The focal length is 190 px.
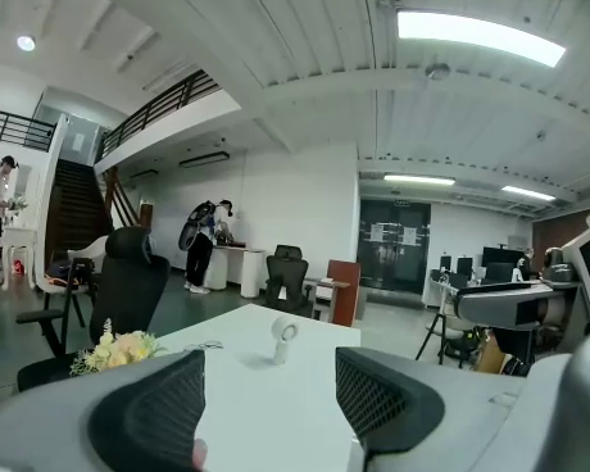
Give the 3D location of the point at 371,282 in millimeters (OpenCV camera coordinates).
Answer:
(2073, 1223, 5033)

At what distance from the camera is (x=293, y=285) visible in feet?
7.612

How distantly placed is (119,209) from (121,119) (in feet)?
13.647

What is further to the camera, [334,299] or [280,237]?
[280,237]

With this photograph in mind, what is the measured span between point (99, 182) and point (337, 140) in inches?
228.57

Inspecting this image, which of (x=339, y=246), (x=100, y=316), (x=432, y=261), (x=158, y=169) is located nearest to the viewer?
(x=100, y=316)

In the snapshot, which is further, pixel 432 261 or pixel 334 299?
pixel 432 261

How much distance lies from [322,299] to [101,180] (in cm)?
598.5

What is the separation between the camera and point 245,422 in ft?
0.850

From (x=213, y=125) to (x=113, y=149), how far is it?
13.251 feet

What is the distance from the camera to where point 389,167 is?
3.376 metres

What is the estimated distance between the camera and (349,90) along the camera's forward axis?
1.671 meters

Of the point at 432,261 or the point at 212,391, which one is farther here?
the point at 432,261

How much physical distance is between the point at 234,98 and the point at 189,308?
96.75 inches

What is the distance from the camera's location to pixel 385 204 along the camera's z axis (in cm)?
509.9

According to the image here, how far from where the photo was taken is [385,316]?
3473 mm

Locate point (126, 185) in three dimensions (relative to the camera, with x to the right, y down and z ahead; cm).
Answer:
(-465.8, -157.3, 422.5)

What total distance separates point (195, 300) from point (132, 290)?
1.851 metres

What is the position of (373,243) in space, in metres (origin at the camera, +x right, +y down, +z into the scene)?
(2.123, 0.165, 5.133)

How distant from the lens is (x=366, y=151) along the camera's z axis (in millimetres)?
3247

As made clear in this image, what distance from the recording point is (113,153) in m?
3.260

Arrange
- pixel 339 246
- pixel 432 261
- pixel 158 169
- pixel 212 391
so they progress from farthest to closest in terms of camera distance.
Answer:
pixel 432 261 → pixel 158 169 → pixel 339 246 → pixel 212 391

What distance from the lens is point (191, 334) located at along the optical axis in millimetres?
559
